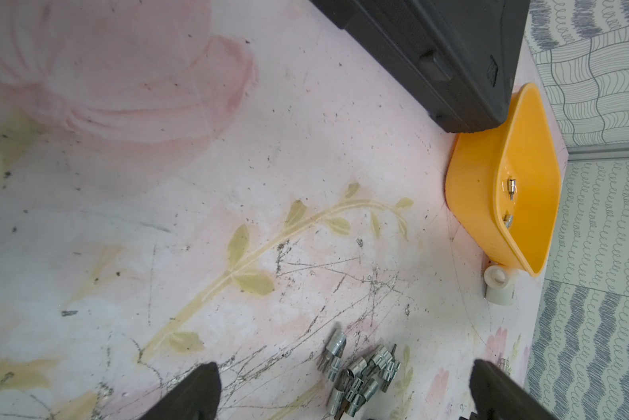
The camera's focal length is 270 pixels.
### Is the gripper going to be short of the black case seen at <444, 40> even after moving 200 millimeters in the direction it points?
no

### What left/right and up/down correction puts the black case seen at <444, 40> dead ahead of the jaws?
right by 69 millimeters and up by 112 millimeters

